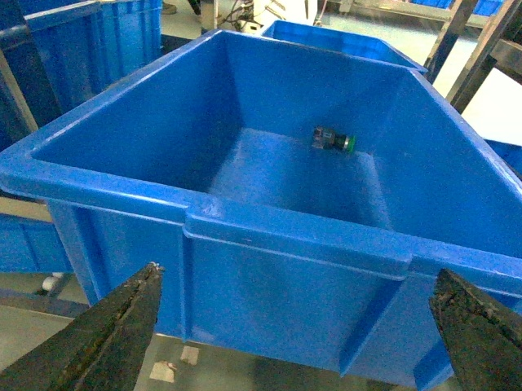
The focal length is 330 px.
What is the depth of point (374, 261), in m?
0.168
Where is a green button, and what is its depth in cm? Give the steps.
Position in the image: (334, 141)
Edges: (312, 136), (354, 143)
Size in pixels = sqrt((354 - 312)**2 + (143 - 136)**2) = 43 px
True size ~ 7.8 cm
Depth = focal length * true size / size in pixels = 330 * 7.8 / 43 = 59.9 cm
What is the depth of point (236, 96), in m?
0.622
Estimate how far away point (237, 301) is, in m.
0.231
